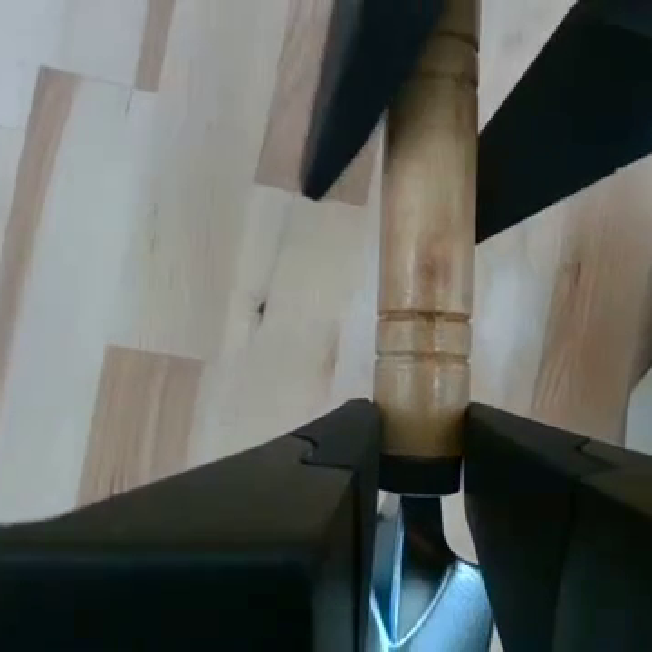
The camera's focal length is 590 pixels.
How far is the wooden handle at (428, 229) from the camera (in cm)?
9.7
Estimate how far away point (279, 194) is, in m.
0.237
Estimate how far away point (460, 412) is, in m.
0.097
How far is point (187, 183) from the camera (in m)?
0.232
